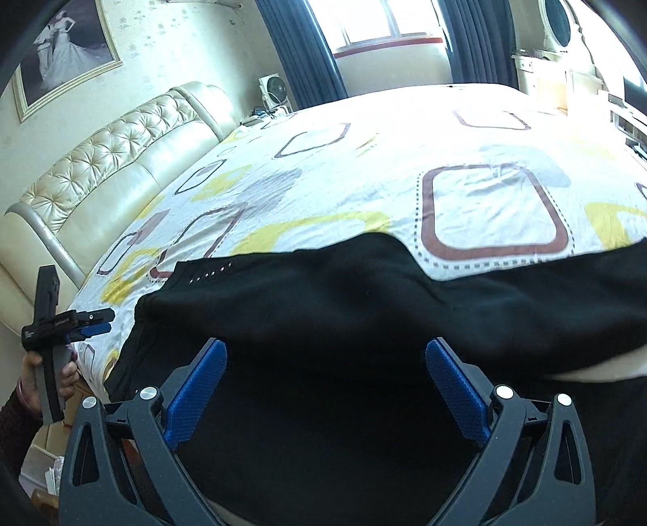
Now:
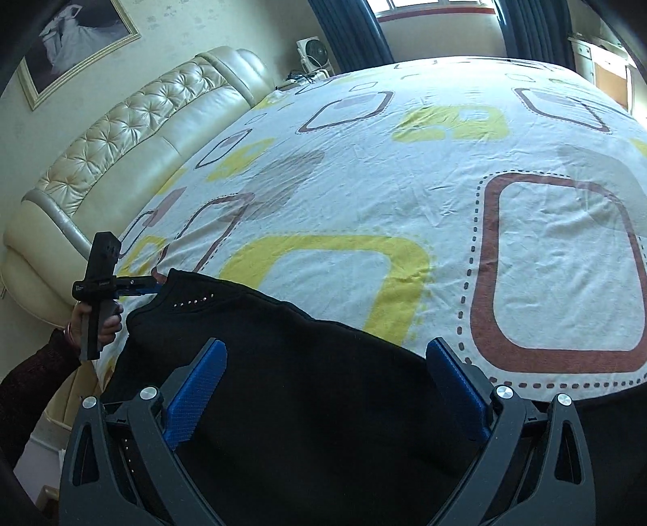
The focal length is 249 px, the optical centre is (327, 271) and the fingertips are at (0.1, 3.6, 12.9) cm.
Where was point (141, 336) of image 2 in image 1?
[160, 309]
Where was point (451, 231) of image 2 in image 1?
[401, 202]
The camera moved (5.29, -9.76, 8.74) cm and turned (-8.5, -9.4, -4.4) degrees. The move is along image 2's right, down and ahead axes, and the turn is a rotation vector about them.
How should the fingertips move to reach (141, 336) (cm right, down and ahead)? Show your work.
Match in image 1: (160, 309)
Lens distortion: too large to triangulate
Depth: about 23.0 cm
Right of the camera: about -22.4 cm
Down from the camera: about 7.9 cm
From the fingertips = (right, down, depth) - fingertips = (-22.4, 7.9, 23.0) - (0.1, 3.6, 12.9) = (-22.5, 4.3, 10.1) cm
Would the fingertips close on that exact spot? no
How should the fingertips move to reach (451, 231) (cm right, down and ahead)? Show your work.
Match in image 1: (401, 202)
Lens distortion: significant, but it mostly cancels in the depth
Corrected for the turn = (401, 202) rotated by (8.5, 9.4, 4.4) degrees = (461, 162)
Parallax in y = 162 - 231 = -69 px
Pixels from centre = 162 - 271 = -109 px
Depth = (focal length * move down - pixels from centre * move ahead) / parallax = (249 * (-9.76) - (-109) * 8.74) / (-69) = (-2430.24 - (-952.66)) / (-69) = -1477.58 / (-69) = 21.4 cm
Right of the camera: about 11.8 cm
Down from the camera: about -3.8 cm
From the fingertips = (right, down, depth) - fingertips = (11.8, -3.8, 21.4) - (0.1, 3.6, 12.9) = (11.7, -7.4, 8.5) cm
Would the fingertips close on that exact spot? no
